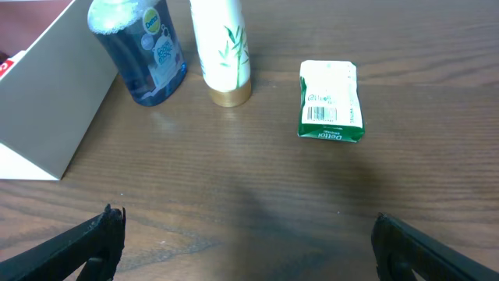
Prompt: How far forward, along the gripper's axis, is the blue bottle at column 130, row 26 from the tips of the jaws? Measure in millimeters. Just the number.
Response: 163

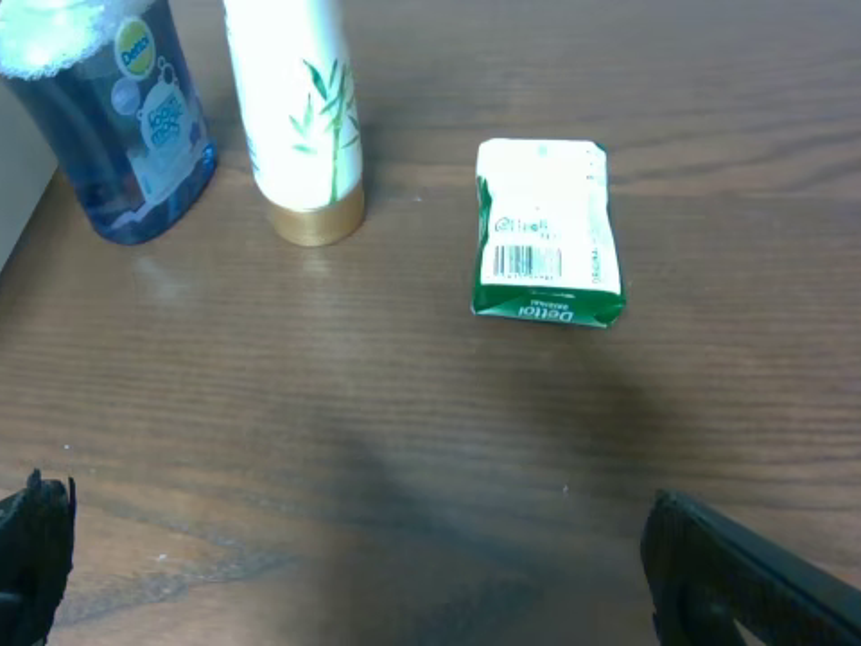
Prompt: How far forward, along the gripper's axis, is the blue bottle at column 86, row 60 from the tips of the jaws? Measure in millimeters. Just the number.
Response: 163

